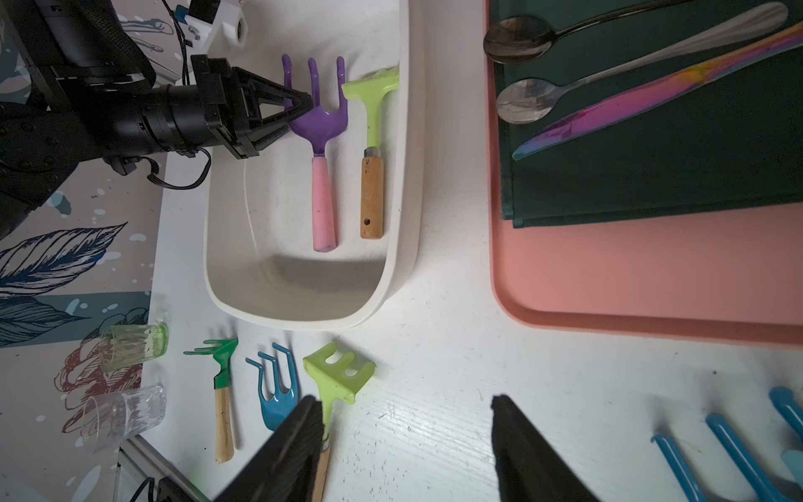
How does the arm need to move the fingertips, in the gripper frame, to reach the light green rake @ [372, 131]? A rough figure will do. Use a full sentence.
From the current fingertip position, the light green rake @ [372, 131] is reached by moving 3 centimetres left, 6 centimetres up and 26 centimetres forward.
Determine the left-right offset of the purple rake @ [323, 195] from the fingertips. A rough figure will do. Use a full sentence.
Seen from the wrist camera, the purple rake @ [323, 195] is offset from the fingertips by 9 centimetres left.
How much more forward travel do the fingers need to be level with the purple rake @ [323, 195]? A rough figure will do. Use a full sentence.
The axial distance from the jaws to the purple rake @ [323, 195] is 26 centimetres.
